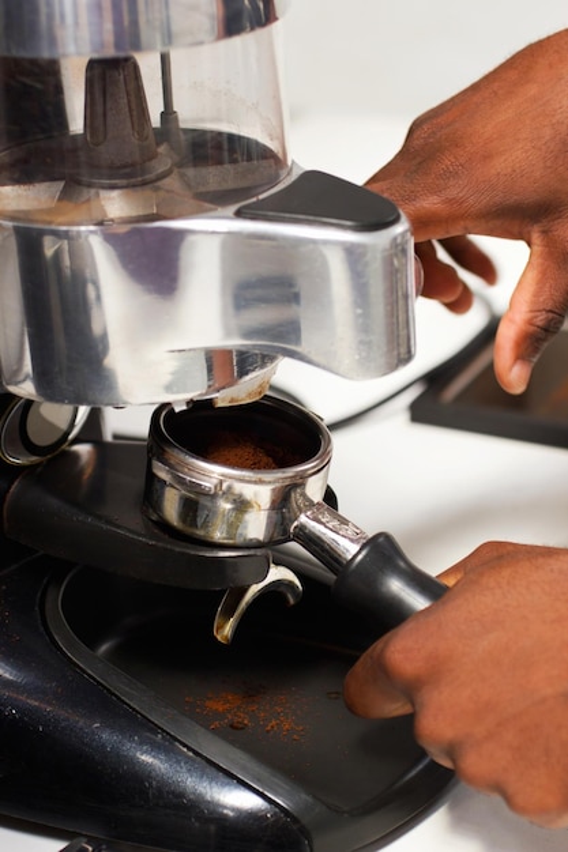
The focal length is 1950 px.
- Estimate the distance from the camera to the black plastic tray located at (258, 697). Answer in a sentence.
- The distance from the camera to the black plastic tray located at (258, 697) is 0.774 m.
- I need the actual distance from the surface at (184, 172) to the black plastic tray located at (258, 697), not the on-screen one. Answer in a sentence.
- Between the surface at (184, 172) and the black plastic tray located at (258, 697), the distance is 0.213 m.
- The surface at (42, 270) is less than 1 m from camera, true? Return a boolean.
- true
